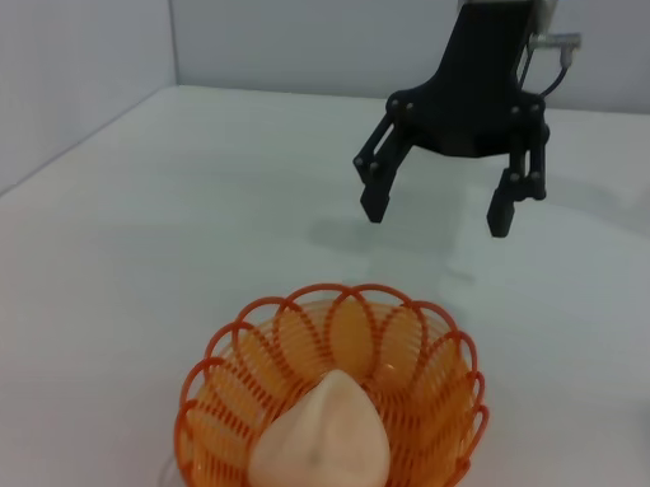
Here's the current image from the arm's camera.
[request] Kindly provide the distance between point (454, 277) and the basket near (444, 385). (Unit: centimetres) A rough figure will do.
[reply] Around 16 cm.
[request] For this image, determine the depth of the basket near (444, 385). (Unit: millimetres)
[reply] Maybe 412 mm.
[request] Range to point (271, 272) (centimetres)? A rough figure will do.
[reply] Point (271, 272) sits about 57 cm away.
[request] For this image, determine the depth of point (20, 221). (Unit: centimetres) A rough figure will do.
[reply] It's about 63 cm away.
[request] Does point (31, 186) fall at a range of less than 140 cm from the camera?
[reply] yep
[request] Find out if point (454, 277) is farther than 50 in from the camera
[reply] nope
